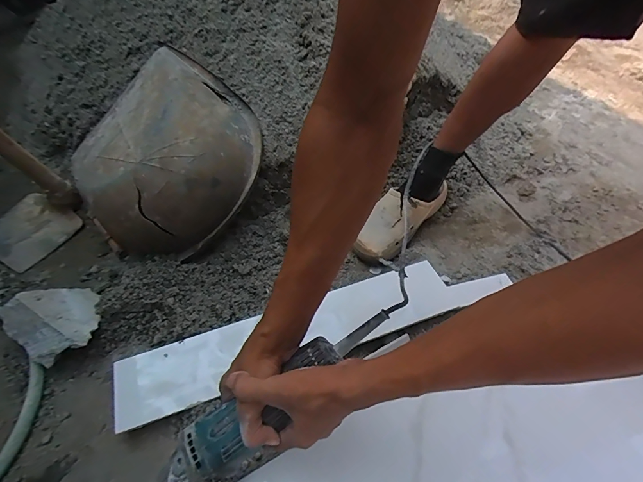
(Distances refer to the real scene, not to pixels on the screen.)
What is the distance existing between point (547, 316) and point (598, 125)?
113.6 cm

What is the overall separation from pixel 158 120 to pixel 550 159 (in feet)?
3.076

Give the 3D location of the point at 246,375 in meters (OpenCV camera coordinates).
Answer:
(-0.075, 0.134, 0.365)

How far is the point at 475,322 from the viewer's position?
27.1cm

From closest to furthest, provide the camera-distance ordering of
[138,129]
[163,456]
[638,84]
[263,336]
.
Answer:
[263,336] → [163,456] → [138,129] → [638,84]

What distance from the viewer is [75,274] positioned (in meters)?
0.732

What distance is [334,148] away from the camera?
31.9 centimetres

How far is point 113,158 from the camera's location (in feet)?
2.216

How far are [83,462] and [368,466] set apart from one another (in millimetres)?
414

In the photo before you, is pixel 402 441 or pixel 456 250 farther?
pixel 456 250

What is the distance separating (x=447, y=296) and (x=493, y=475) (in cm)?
31.0

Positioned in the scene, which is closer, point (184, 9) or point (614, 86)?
point (184, 9)

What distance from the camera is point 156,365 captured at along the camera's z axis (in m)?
0.595

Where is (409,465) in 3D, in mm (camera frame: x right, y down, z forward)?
(112, 286, 468)

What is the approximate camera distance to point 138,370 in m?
0.588

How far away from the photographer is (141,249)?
0.720m

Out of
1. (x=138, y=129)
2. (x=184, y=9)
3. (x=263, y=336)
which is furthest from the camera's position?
(x=184, y=9)

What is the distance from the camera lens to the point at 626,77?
1237 mm

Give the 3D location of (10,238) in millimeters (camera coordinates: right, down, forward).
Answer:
(-665, -5, 787)

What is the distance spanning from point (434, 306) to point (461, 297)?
0.057 meters

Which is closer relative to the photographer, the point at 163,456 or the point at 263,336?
the point at 263,336

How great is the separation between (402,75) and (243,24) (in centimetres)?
63.0

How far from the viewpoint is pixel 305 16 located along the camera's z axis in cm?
75.3
